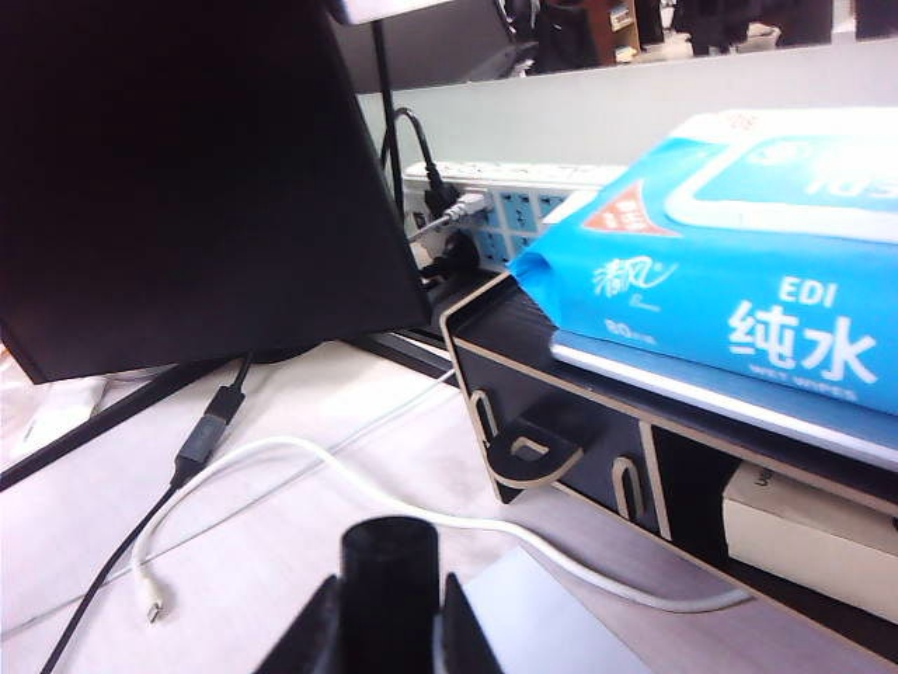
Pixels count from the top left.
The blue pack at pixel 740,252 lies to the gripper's right.
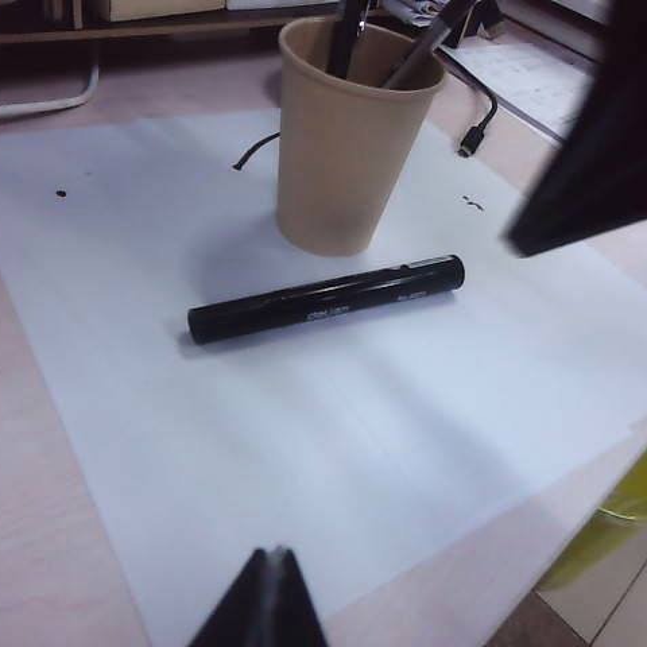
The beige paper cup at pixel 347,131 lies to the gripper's right.
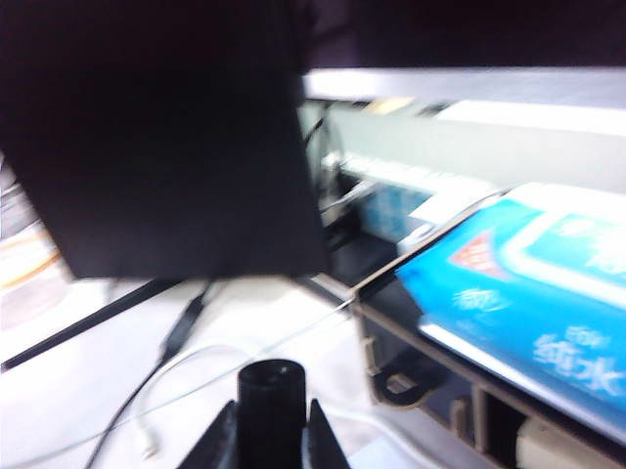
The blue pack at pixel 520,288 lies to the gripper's right.
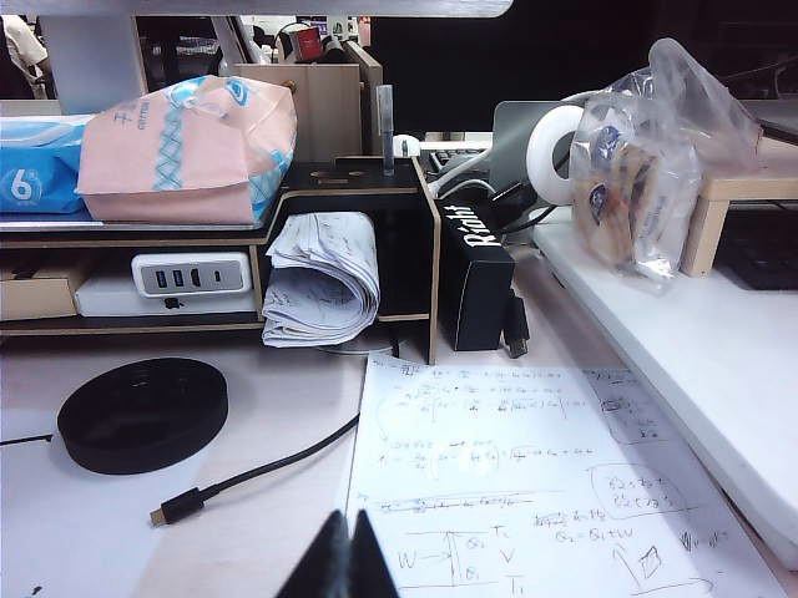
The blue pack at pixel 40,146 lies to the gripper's left.
